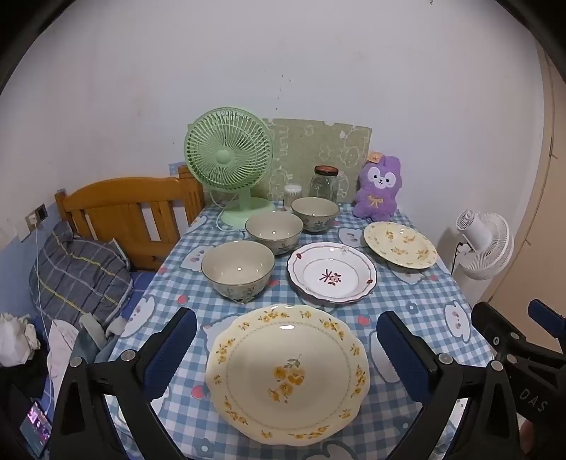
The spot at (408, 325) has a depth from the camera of 13.1 inches.
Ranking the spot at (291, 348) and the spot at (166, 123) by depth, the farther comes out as the spot at (166, 123).
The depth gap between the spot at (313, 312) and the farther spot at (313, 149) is 12.2 inches.
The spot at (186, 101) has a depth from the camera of 20.8 inches.
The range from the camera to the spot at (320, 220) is 20.2 inches.
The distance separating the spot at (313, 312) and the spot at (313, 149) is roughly 20.4 inches.
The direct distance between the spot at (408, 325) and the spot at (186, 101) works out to 33.0 inches.
